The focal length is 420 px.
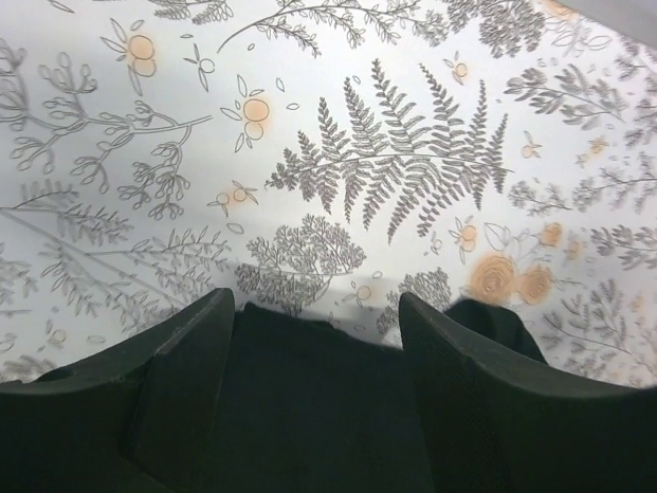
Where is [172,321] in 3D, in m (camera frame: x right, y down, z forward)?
(-0.042, 0.020, 0.110)

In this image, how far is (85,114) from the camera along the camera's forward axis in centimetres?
18.2

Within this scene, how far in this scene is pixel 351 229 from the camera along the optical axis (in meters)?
0.242

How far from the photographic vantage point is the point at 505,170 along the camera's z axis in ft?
0.893

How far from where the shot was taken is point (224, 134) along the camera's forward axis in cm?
20.5

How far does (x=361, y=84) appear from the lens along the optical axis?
22.5cm

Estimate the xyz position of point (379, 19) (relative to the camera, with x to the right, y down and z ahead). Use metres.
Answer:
(0.027, -0.121, 0.221)

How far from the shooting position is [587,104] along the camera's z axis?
285mm

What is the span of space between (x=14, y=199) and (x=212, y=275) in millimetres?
95

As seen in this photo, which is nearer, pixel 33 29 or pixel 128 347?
pixel 128 347

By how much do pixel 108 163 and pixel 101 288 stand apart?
6.1 centimetres

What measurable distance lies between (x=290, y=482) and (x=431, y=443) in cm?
13.9

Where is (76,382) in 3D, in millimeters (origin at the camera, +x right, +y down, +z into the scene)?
(-41, 22, 66)

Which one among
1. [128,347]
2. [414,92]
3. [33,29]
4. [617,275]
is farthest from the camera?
[617,275]

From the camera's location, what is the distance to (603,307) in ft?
1.104

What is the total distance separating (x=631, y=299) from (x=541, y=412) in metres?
0.367

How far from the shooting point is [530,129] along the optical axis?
0.893ft

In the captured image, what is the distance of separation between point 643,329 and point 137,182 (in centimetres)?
41.3

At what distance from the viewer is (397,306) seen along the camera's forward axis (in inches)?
10.43

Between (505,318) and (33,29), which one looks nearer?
(33,29)

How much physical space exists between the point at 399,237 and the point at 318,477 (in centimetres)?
14.2

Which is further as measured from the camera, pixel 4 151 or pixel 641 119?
pixel 641 119

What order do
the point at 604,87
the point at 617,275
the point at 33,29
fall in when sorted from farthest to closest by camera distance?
the point at 617,275 > the point at 604,87 > the point at 33,29
